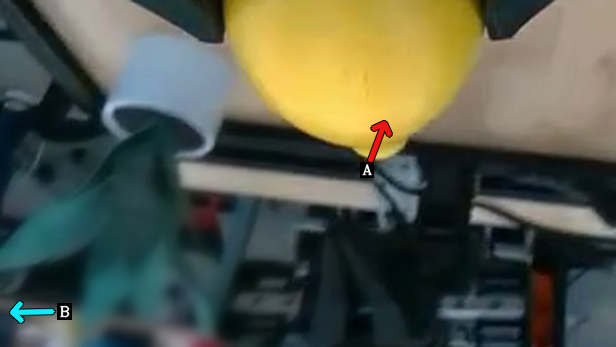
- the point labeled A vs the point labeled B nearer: point labeled A
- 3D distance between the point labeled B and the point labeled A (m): 2.6
